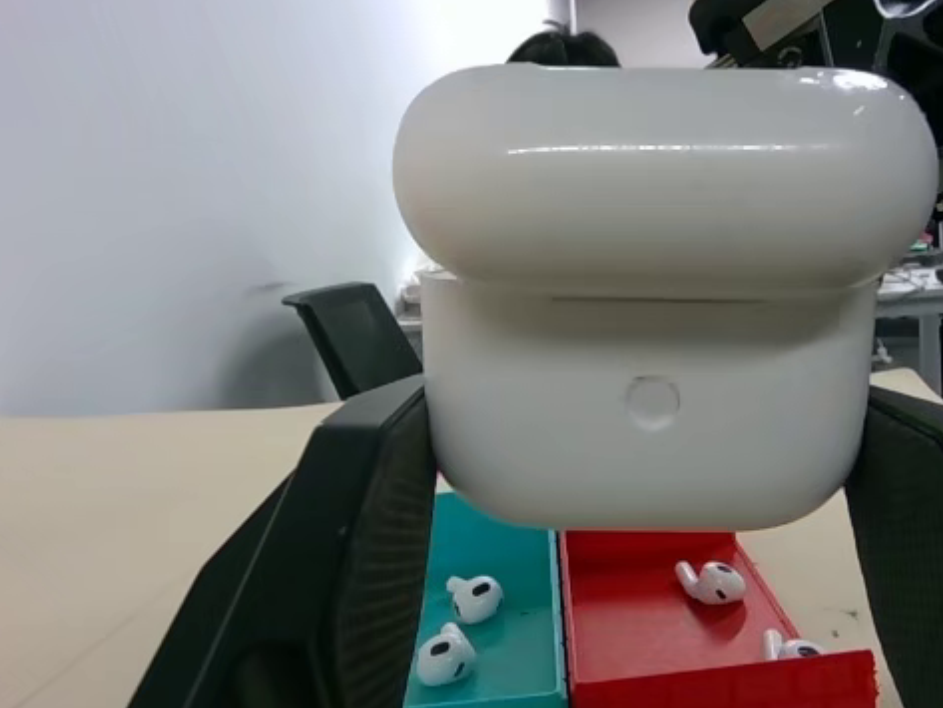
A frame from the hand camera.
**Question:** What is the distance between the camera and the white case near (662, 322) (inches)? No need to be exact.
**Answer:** 3 inches

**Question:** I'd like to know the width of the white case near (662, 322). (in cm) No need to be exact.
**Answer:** 5 centimeters

